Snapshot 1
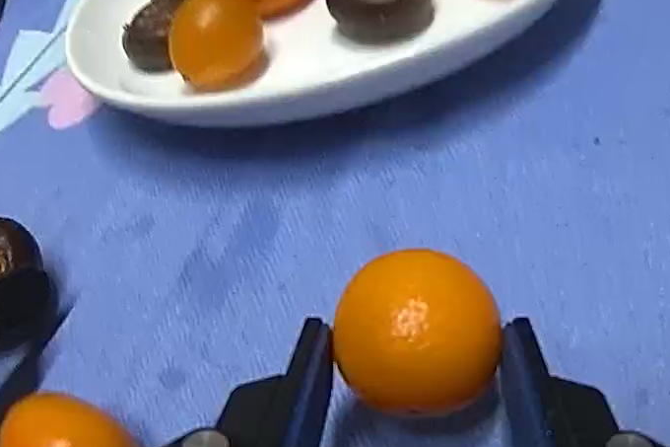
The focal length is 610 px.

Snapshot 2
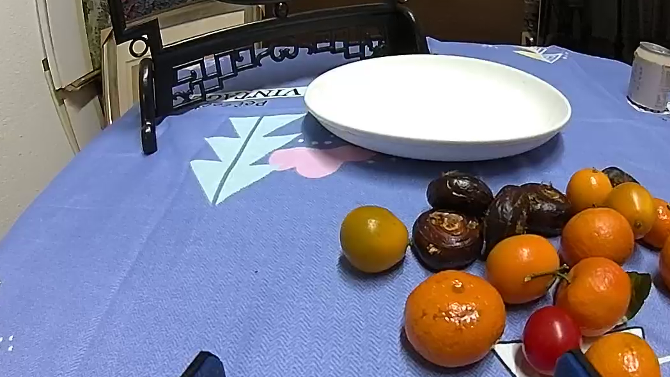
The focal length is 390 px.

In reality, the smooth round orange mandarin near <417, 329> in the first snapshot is 3.4 cm wide.
